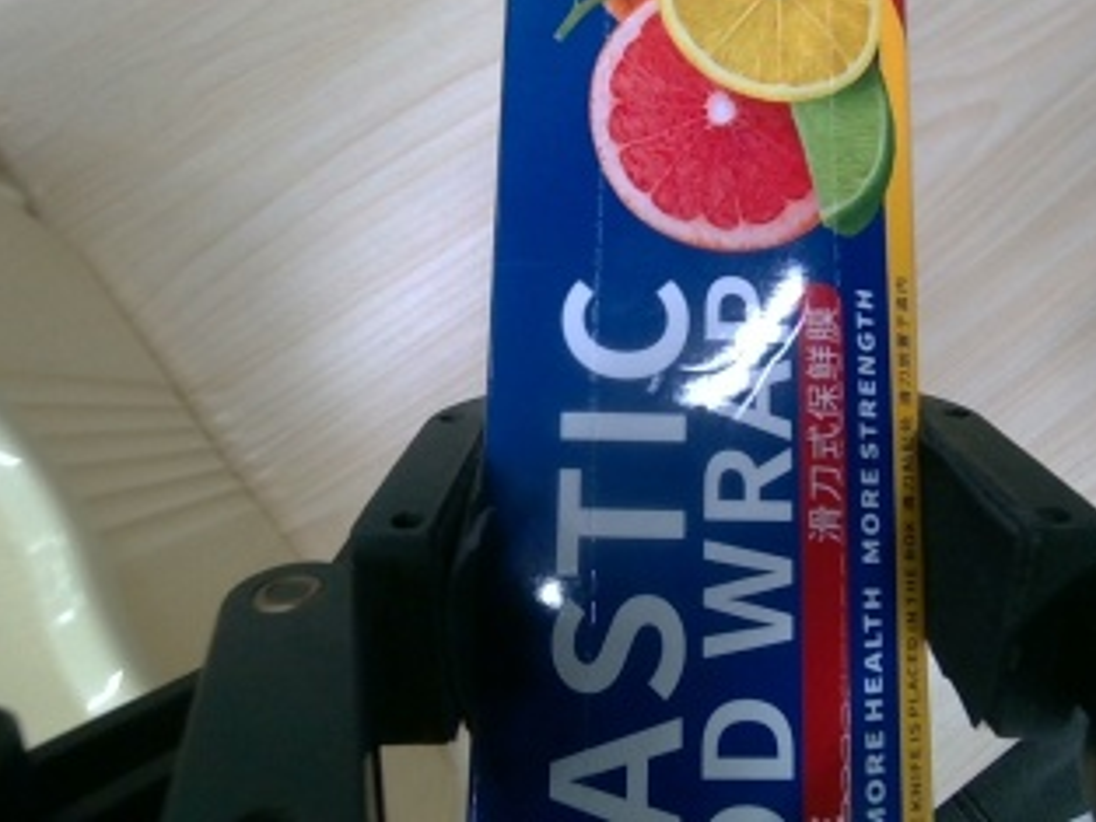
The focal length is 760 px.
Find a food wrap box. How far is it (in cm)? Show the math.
Pixel: (702, 673)
Opposite edges: (488, 402), (915, 402)
Span in pixels = 915 - 488 = 427 px
Physical span ≈ 5.1 cm
Distance = focal length × physical span / span in pixels = 760 × 5.1 / 427 = 9.1 cm
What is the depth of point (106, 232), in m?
0.281
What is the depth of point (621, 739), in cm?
8.4
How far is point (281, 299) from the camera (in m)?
0.291
